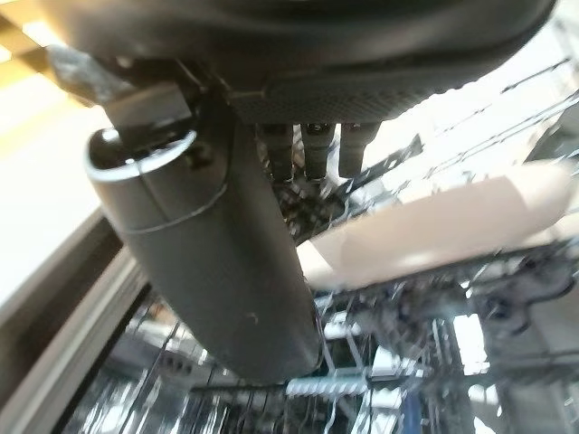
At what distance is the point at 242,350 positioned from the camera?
3.23 inches

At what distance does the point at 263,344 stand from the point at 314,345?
26 mm

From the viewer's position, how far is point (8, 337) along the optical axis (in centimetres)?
11.0

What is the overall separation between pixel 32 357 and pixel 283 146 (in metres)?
0.14

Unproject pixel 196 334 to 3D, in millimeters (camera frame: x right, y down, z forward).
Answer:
(-26, 30, 76)

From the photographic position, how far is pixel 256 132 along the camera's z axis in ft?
0.34

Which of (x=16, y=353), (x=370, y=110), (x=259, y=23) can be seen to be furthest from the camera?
(x=16, y=353)

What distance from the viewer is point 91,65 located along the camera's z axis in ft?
0.15

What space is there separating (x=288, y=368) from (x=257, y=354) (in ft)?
0.06

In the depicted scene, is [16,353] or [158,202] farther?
[16,353]

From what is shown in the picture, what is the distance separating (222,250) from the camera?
0.06 m

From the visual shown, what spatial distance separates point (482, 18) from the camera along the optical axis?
4.3 centimetres

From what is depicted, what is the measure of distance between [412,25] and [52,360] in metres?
0.17

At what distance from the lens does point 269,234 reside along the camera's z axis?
68 mm

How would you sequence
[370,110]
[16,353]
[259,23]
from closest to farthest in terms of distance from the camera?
[259,23] → [370,110] → [16,353]

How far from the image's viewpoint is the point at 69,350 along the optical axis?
5.05 inches

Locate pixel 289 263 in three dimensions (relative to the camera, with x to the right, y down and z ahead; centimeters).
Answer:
(0.0, 1.0, 7.6)

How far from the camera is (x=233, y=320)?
0.240 ft

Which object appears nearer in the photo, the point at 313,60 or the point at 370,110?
the point at 313,60

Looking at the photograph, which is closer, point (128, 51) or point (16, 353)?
point (128, 51)

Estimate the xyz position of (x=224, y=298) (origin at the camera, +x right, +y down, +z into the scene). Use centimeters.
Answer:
(-1.6, 1.8, 6.8)
